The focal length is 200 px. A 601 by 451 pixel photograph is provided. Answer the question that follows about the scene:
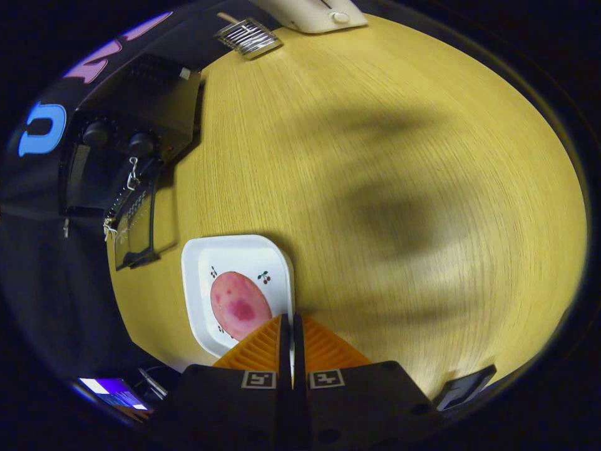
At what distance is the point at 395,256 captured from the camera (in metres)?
0.141

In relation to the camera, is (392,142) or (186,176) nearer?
(392,142)

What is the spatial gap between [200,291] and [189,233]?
0.088m

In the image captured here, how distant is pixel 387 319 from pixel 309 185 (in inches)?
5.70

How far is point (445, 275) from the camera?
4.84 inches

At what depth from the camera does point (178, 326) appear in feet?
0.877

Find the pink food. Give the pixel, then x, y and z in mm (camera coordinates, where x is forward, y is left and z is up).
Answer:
(239, 304), at (184, 61, -90)

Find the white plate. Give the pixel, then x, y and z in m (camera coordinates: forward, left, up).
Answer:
[201,294], at (0.214, 0.120, -0.095)

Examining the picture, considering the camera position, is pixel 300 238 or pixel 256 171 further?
pixel 256 171

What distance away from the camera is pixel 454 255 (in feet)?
0.397

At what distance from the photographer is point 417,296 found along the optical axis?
0.432 feet

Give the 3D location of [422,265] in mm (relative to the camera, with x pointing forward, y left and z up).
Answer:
(132, -92, -33)

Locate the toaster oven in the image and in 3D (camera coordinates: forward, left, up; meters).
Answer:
(128, 163), at (0.205, 0.247, 0.108)

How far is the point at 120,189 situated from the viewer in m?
0.260

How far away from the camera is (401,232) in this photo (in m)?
0.140

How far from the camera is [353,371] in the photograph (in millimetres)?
61

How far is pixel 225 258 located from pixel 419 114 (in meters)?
0.246

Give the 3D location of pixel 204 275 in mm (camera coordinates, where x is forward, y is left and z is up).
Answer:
(215, 112, -67)

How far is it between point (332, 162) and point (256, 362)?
16.8 centimetres

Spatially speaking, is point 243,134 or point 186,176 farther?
point 186,176
